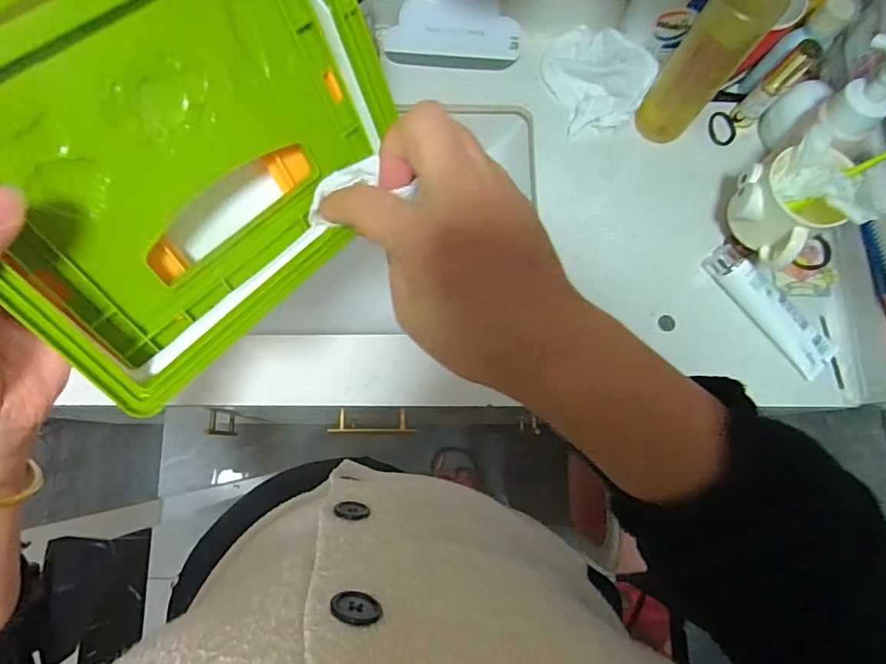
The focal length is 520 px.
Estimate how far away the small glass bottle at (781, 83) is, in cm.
58.7
